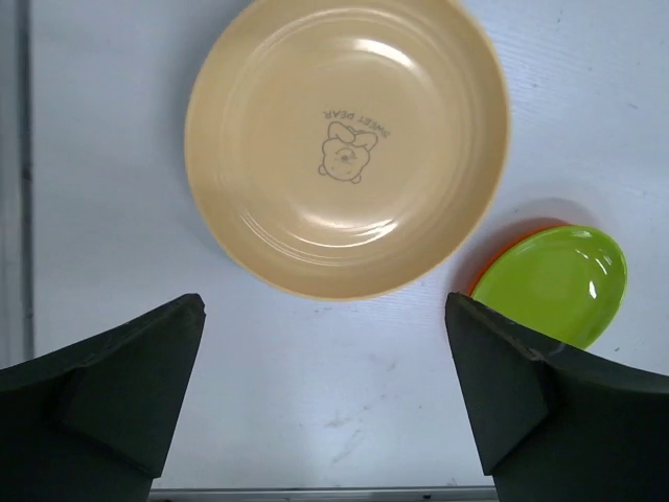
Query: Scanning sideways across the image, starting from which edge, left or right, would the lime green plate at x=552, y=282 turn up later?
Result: Left.
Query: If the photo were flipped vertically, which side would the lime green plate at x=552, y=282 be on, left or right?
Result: Right.
